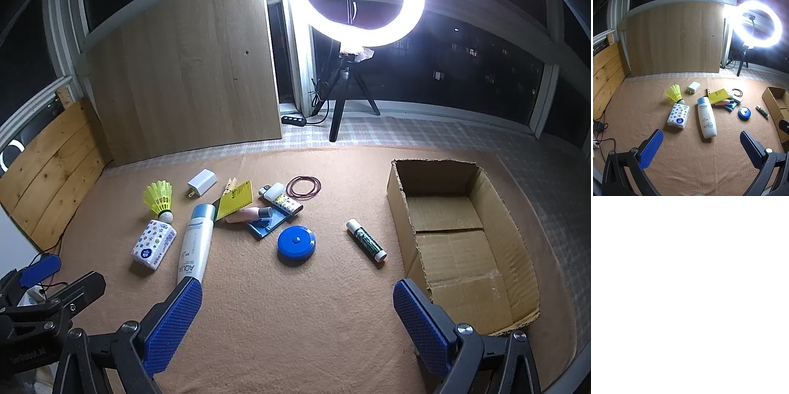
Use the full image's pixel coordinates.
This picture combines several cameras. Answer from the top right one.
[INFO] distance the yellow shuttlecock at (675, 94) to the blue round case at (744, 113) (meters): 0.26
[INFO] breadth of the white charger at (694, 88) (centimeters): 4
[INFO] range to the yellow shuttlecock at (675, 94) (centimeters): 32
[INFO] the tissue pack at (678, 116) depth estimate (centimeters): 27
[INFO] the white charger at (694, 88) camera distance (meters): 0.37
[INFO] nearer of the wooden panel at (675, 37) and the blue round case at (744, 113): blue round case
